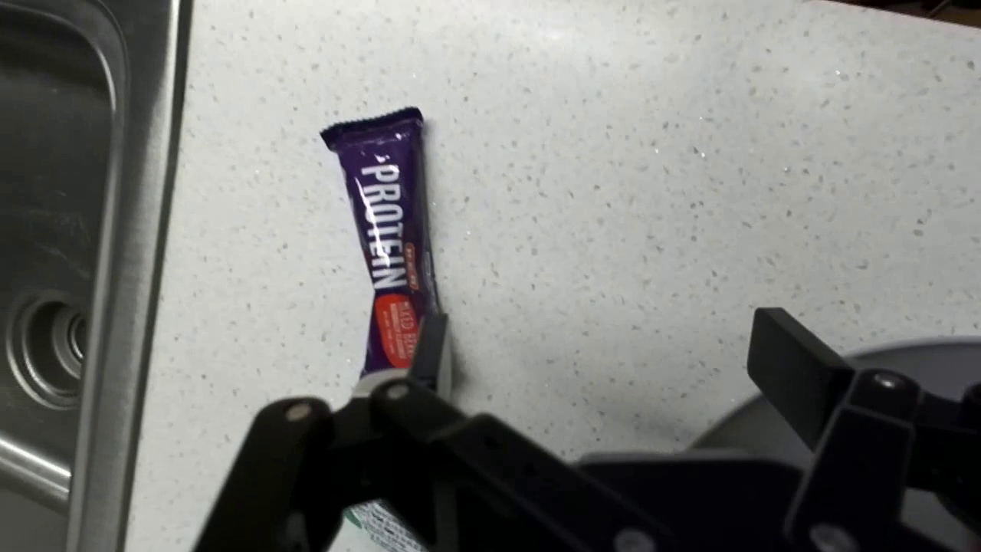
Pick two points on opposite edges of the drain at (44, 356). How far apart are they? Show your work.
Actual size ≈ 10.5 cm
Edges: (39, 401), (51, 296)
Apparent size = √((51 - 39)² + (401 - 296)²) = 106 px
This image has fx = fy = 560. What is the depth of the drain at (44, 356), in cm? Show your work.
Distance from the camera = focal length × actual size / apparent size = 560 × 10.5 / 106 = 55.5 cm
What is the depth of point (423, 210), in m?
0.270
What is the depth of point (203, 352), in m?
0.322
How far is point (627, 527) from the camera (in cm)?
7.0
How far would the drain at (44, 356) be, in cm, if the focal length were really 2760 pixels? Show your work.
Distance from the camera = focal length × actual size / apparent size = 2760 × 10.5 / 106 = 273.4 cm
